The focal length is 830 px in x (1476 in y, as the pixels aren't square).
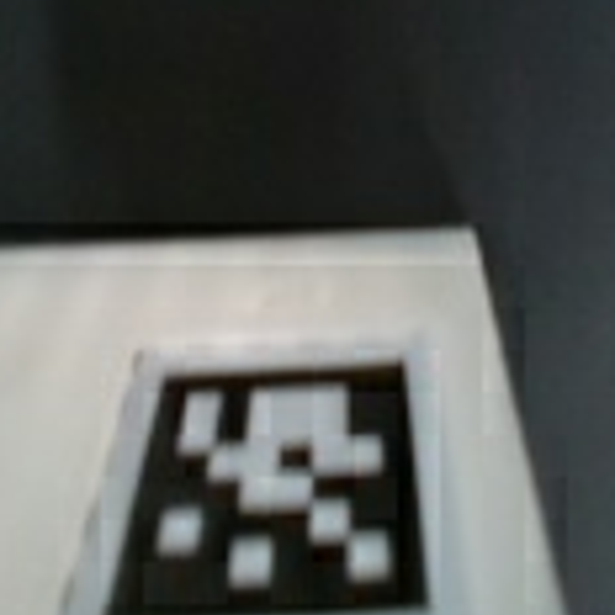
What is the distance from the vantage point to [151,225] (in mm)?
86

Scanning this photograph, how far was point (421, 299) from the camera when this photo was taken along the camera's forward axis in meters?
0.07

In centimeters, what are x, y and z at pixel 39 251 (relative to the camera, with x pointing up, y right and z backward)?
(0.3, -2.6, -8.4)

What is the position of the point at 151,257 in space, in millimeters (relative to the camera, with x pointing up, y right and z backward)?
(3, -15, -83)

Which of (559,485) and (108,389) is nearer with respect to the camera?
(108,389)

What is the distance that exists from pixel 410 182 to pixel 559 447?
23 mm

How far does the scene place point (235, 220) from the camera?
0.09m

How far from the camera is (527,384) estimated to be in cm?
8.7

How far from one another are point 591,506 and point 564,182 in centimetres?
2.1

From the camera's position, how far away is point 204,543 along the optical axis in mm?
58

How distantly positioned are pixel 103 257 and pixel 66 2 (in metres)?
0.01

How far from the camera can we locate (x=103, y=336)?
7.4 cm

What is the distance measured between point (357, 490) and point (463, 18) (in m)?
0.03

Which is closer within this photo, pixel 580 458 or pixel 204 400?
pixel 204 400

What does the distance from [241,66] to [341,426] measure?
0.03 m

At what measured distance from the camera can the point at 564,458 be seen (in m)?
0.09

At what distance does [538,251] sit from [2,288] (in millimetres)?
52

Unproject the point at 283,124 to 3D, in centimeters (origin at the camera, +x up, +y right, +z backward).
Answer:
(1.0, -0.2, -8.2)

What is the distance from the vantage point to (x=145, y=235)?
86 mm

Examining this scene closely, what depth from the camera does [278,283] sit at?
0.08m
